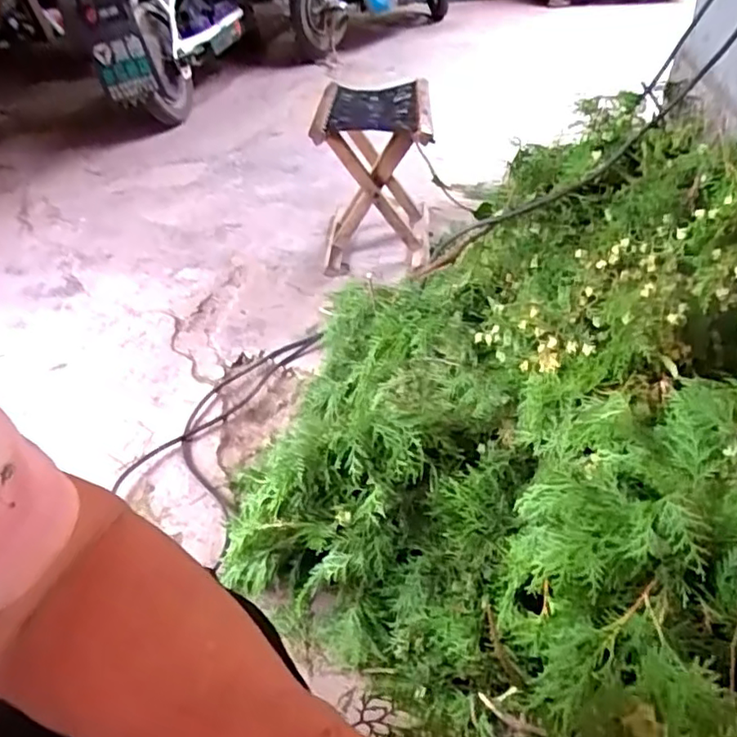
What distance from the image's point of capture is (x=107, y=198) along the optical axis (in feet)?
5.60

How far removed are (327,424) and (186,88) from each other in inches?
63.91

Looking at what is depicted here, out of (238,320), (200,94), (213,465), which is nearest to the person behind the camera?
(213,465)

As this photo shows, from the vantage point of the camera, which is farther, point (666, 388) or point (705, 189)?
point (705, 189)

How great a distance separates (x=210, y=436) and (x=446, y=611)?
0.52 metres

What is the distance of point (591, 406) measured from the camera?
2.297ft

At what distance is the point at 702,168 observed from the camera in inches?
32.50

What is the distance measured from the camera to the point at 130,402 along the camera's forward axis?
1.14 m

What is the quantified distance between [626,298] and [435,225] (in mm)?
826

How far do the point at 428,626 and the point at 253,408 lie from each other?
538 millimetres

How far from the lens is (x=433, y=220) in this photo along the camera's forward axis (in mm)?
1516

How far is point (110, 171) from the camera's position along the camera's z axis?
183.5cm

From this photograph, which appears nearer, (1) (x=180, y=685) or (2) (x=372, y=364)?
(1) (x=180, y=685)

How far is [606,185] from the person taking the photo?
0.88m

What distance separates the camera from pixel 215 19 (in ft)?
6.99

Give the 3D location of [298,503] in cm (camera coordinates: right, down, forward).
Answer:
(-8.5, 16.4, 75.4)

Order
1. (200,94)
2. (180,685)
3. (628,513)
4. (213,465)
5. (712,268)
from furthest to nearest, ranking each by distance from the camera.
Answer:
(200,94)
(213,465)
(712,268)
(628,513)
(180,685)

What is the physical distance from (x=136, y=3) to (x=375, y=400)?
169.1cm

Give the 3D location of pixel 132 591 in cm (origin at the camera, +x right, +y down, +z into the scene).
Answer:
(-10.3, 9.8, 27.1)

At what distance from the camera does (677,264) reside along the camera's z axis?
0.80 metres

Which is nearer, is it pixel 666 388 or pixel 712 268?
pixel 666 388

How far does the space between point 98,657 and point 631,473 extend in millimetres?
512

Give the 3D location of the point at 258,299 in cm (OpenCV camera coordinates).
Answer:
(-24.1, -15.1, 135.6)
